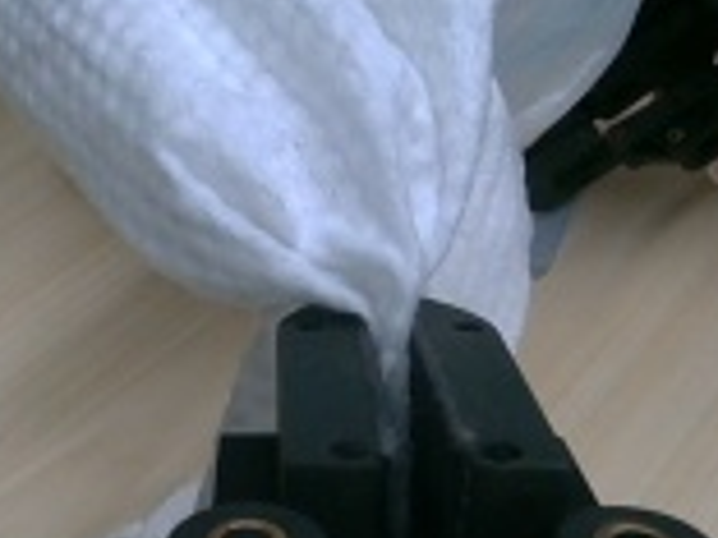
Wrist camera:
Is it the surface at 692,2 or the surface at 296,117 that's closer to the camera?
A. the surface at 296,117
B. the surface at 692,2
A. the surface at 296,117

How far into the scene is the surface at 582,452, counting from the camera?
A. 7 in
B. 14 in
B. 14 in

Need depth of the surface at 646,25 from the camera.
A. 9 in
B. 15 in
B. 15 in

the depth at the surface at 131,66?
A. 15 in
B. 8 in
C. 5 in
C. 5 in

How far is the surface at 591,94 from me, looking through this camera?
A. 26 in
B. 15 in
B. 15 in

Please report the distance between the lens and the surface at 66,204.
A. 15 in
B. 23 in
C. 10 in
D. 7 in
A. 15 in

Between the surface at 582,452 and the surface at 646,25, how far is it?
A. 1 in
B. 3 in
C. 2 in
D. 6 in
D. 6 in

